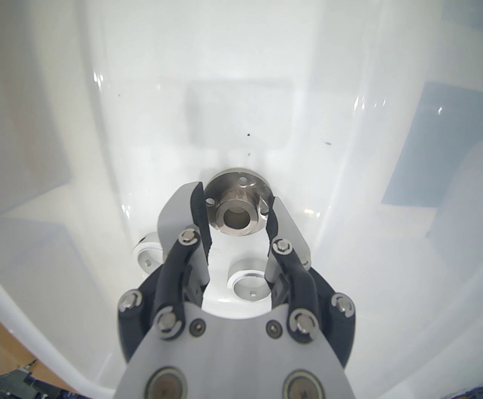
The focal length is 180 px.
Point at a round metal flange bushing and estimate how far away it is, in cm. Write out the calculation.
Location: (237, 195)
Opposite edges: (235, 169), (243, 235)
Apparent size = √((243 − 235)² + (235 − 169)²) = 66 px
Real size ≈ 4.8 cm
Depth = focal length × real size ÷ apparent size = 180 × 4.8 ÷ 66 = 13.1 cm
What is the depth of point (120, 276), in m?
0.201
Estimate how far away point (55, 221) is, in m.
0.170
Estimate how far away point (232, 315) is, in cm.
21.7
